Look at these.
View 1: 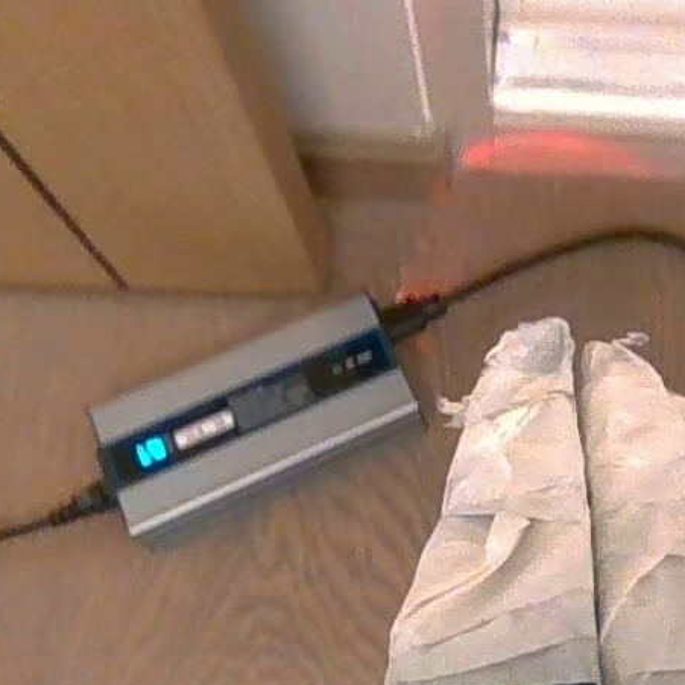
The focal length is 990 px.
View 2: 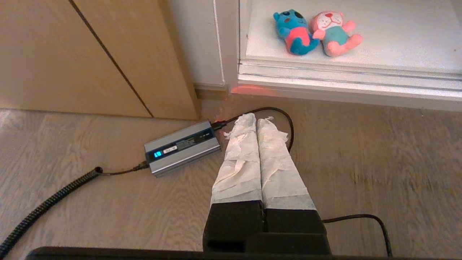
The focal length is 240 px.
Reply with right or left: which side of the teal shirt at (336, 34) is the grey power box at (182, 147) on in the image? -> Left.
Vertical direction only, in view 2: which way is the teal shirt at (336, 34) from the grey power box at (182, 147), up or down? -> Up.
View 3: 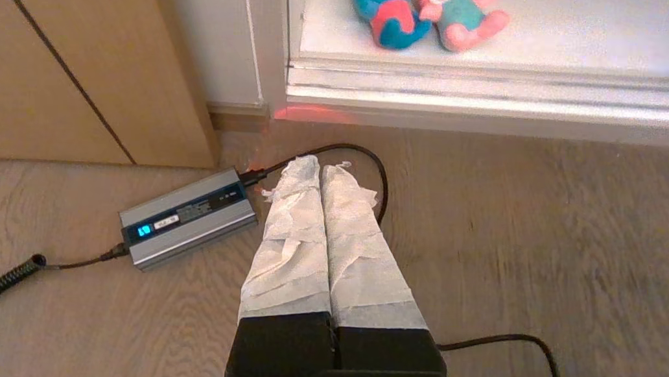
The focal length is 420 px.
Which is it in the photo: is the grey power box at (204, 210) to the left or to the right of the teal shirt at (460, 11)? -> Left.
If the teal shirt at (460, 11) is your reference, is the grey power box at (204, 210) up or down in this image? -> Down.
